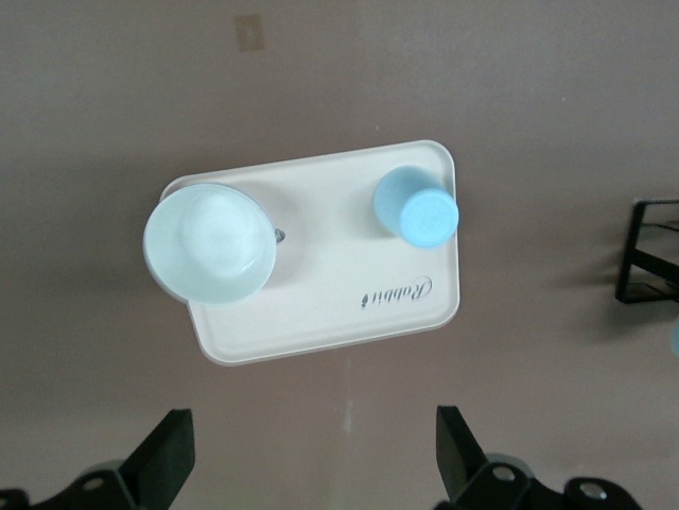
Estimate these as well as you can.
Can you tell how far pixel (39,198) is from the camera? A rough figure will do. 405 millimeters.
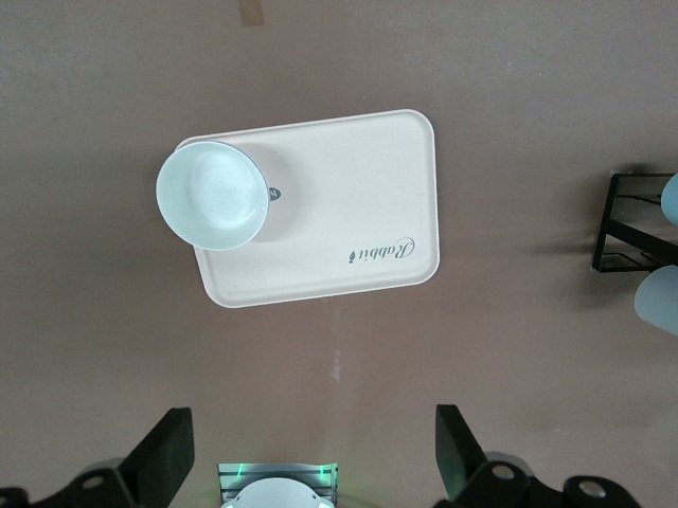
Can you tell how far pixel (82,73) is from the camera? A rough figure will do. 444 millimeters.
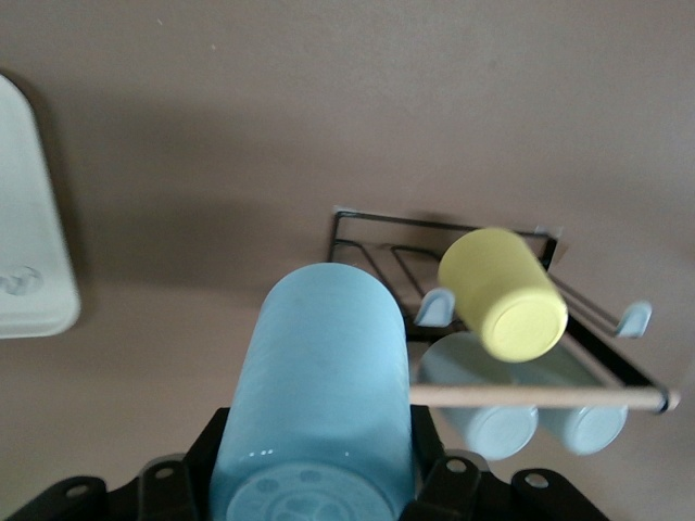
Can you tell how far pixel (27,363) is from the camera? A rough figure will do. 392 millimeters.
